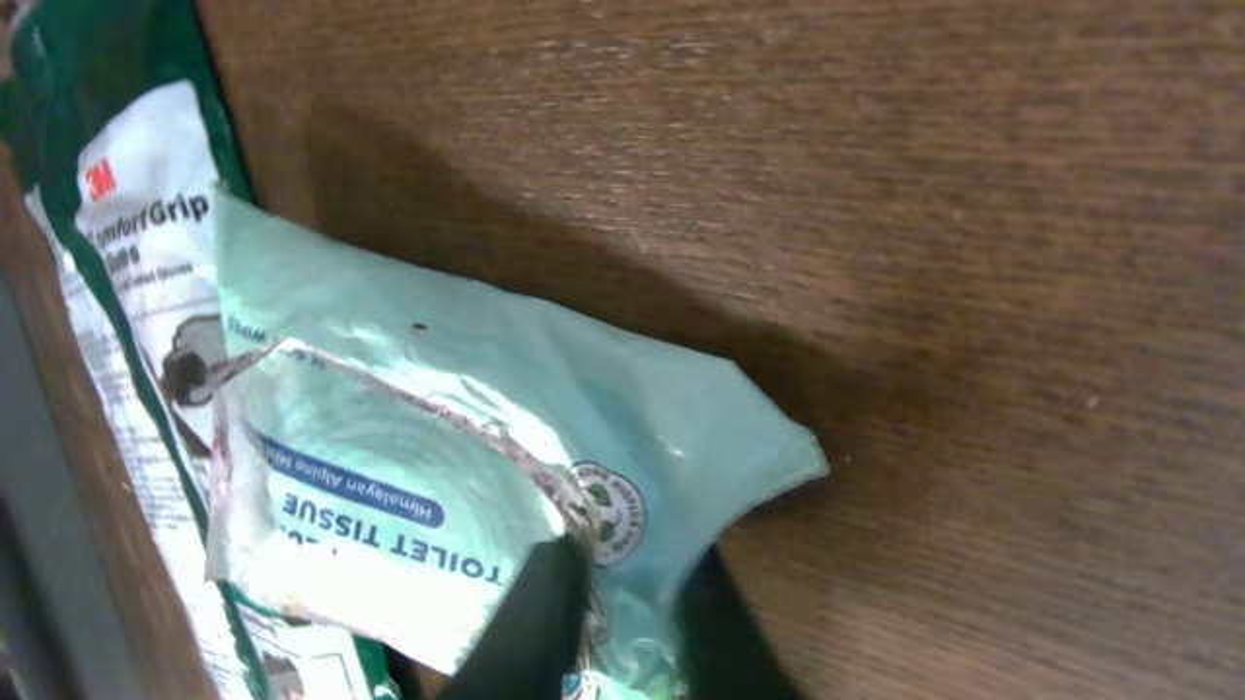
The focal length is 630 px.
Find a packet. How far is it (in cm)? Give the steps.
Position in the image: (409, 362)
Endpoints: (414, 655), (532, 297)
Size in pixels = sqrt((532 - 414)**2 + (655 - 297)**2) = 377 px
Physical size ~ 6.3 cm
Depth = focal length * physical size / size in pixels = 630 * 6.3 / 377 = 10.5 cm
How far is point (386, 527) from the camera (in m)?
0.102
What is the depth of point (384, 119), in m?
0.118
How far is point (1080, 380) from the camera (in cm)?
7.0
